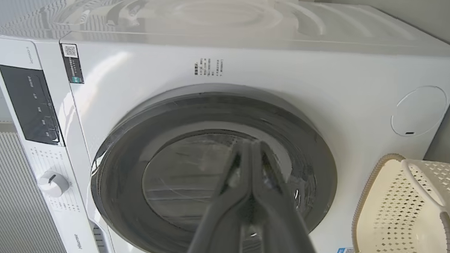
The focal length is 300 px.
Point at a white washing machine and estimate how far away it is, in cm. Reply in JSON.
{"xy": [147, 78], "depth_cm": 45.1}
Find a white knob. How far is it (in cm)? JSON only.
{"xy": [53, 184], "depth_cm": 53.1}
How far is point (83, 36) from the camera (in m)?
0.429
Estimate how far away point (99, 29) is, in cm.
46.0
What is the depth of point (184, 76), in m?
0.457
